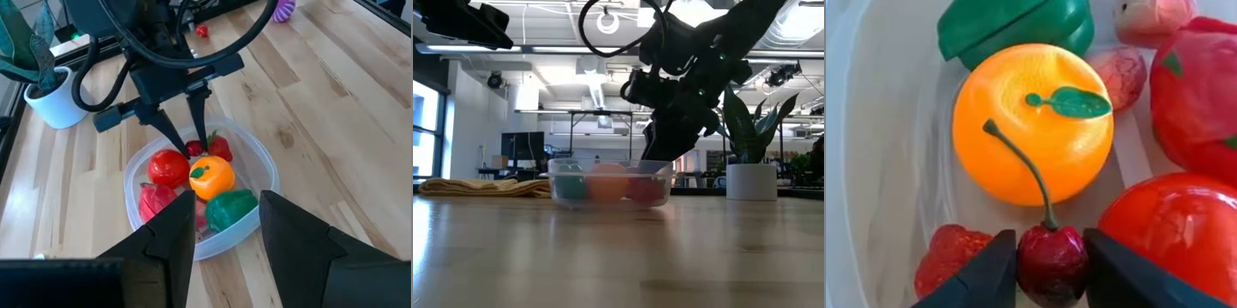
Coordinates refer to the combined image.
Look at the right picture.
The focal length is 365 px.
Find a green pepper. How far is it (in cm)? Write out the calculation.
Pixel: (1013, 18)
Edge pixels: (937, 24), (1093, 24)
Size in pixels = 1093 - 937 = 156 px
Real size ≈ 6.3 cm
Distance from the camera = focal length · real size / size in pixels = 365 · 6.3 / 156 = 14.7 cm
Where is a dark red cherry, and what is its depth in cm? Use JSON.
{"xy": [1052, 264], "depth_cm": 9.2}
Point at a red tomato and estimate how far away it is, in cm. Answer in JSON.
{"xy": [1192, 243], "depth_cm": 10.4}
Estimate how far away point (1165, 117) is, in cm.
12.4
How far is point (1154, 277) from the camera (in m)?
0.074
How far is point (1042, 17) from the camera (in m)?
0.136
